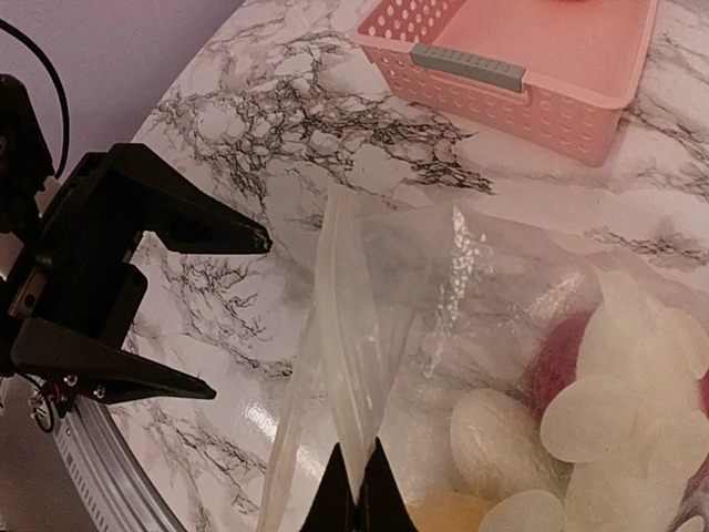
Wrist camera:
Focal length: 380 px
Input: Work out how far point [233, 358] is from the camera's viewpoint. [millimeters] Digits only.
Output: 307
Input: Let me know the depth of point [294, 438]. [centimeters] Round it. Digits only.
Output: 26
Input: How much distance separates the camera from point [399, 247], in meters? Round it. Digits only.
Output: 0.27
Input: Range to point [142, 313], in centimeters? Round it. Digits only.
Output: 38
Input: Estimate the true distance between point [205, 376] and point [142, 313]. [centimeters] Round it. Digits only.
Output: 13
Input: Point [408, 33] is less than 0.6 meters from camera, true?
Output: Yes
